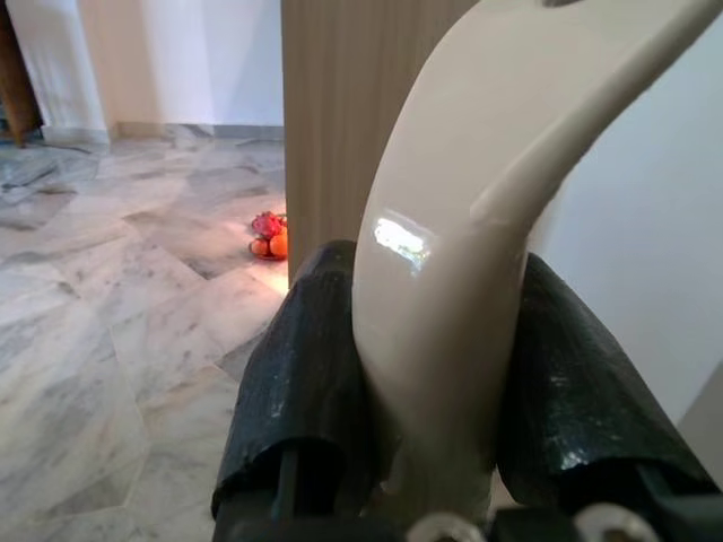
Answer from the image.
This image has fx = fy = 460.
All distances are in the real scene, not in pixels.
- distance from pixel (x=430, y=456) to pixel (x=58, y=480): 107.1 cm.
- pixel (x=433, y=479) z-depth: 6.3 cm.
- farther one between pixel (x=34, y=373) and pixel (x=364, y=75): Pixel (x=34, y=373).
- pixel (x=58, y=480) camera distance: 87.5 cm.
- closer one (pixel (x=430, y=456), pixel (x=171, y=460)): Pixel (x=430, y=456).
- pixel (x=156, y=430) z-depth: 97.2 cm.
